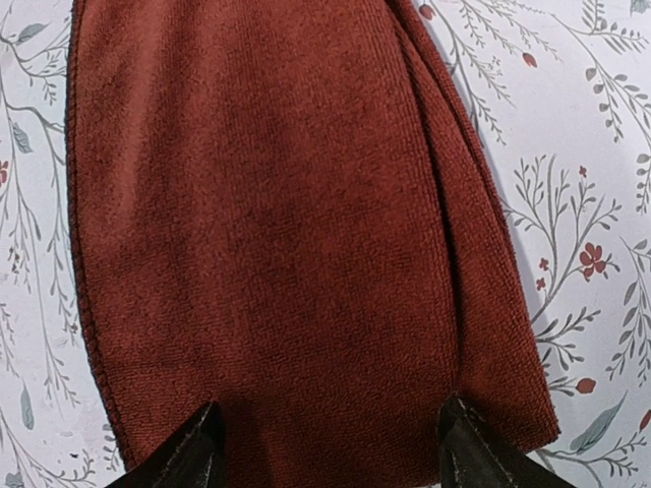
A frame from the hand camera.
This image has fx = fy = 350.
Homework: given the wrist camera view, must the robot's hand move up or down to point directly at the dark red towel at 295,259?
Up.
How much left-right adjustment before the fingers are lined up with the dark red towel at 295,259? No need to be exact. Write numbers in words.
Left by one centimetre.
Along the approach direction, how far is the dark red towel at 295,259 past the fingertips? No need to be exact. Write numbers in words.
Two centimetres.
